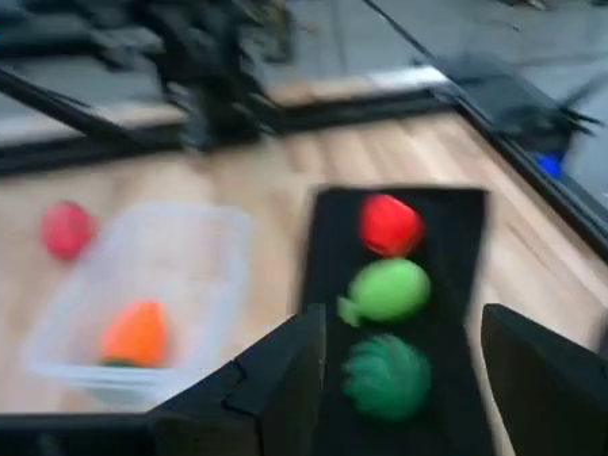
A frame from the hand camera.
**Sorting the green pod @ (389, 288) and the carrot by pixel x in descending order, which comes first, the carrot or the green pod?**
The green pod

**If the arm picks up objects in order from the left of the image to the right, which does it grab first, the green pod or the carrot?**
The carrot

